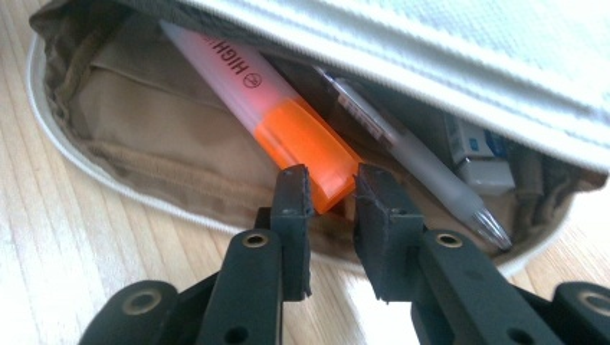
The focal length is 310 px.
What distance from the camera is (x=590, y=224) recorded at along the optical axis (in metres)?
0.134

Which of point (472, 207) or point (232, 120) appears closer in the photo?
point (472, 207)

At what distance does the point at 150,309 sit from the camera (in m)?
0.052

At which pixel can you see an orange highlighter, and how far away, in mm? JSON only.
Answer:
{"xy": [288, 122], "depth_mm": 101}

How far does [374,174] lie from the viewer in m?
0.090

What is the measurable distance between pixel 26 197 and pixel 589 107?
181 mm

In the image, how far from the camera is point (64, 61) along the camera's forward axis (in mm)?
131

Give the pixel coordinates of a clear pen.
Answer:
(410, 157)

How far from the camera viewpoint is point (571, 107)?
6.2 cm

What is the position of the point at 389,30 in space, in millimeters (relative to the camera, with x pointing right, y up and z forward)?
(18, 30, 67)

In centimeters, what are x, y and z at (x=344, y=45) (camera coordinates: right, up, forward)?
(0.9, 3.0, 7.3)

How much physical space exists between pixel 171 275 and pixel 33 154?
0.082m

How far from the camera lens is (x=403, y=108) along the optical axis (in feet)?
0.465

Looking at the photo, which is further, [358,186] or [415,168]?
[415,168]

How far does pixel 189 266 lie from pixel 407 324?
8.4 centimetres

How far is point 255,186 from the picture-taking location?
123 millimetres

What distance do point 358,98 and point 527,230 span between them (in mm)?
83

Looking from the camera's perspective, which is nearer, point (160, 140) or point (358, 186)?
point (358, 186)

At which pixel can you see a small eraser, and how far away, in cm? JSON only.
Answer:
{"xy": [478, 154], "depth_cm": 12.3}

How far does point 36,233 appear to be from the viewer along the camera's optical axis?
11.9 cm
